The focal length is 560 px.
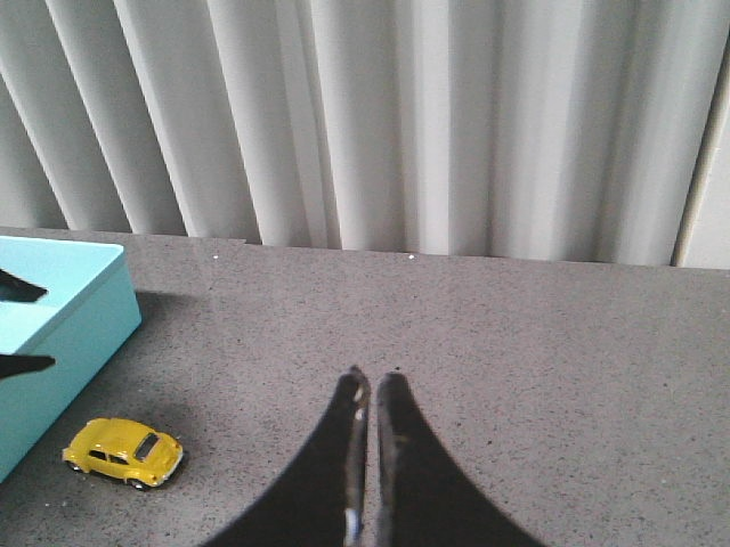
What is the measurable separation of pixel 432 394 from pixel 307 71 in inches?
15.92

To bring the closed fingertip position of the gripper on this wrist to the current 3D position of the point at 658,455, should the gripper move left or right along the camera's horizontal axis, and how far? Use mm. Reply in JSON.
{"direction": "right", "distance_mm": 237}

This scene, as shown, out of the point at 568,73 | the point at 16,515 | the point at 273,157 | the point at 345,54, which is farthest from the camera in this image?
the point at 273,157

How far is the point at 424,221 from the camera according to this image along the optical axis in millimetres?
733

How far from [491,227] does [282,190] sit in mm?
286

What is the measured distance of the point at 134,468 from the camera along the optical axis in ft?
1.552

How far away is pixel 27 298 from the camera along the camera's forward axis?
47.8 cm

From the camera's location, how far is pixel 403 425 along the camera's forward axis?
0.296 ft

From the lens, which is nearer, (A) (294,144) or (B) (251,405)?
(B) (251,405)

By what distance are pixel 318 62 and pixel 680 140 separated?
1.315 feet

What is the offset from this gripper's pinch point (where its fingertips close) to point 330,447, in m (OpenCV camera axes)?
(-0.007, -0.004, -0.034)

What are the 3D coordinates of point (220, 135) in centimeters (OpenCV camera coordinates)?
(-20.5, -17.4, 77.1)

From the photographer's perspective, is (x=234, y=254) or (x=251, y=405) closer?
(x=251, y=405)

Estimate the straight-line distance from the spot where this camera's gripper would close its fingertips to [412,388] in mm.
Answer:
443

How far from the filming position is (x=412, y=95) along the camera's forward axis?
650 millimetres

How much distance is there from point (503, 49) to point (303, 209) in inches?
13.38

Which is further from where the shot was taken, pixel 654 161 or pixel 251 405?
pixel 654 161

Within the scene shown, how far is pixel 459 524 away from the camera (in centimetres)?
6.6

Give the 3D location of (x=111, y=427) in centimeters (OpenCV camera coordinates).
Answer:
(-22.7, 14.6, 49.5)

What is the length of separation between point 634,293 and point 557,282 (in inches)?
3.26

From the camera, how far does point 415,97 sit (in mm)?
648

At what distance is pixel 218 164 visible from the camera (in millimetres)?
788

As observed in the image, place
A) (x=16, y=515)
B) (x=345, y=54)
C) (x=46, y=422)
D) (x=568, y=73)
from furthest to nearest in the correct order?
(x=345, y=54) > (x=568, y=73) > (x=46, y=422) > (x=16, y=515)

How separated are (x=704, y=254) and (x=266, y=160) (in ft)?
1.781

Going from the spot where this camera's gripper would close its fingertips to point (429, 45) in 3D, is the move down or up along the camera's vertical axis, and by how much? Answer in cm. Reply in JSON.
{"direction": "up", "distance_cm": 26.4}

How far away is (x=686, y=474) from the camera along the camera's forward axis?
1.469 feet

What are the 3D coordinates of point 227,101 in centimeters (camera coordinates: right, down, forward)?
(-19.1, -21.4, 75.3)
